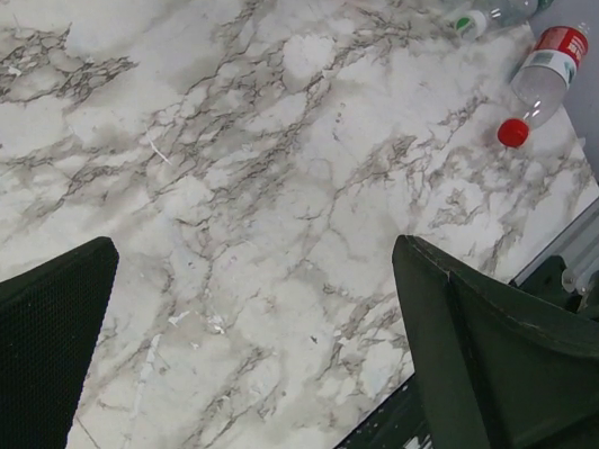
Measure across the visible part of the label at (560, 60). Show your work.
True size ≈ 5.6 cm
Edges: (535, 48), (576, 68)
Apparent size = √((576 − 535)² + (68 − 48)²) = 46 px
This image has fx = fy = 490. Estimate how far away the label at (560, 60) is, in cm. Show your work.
Distance = focal length × true size ÷ apparent size = 490 × 5.6 ÷ 46 = 59.7 cm
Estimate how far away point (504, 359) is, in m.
0.081
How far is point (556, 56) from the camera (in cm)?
60.7
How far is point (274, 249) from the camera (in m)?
0.437
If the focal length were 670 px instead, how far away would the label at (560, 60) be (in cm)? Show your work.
Distance = focal length × true size ÷ apparent size = 670 × 5.6 ÷ 46 = 81.6 cm
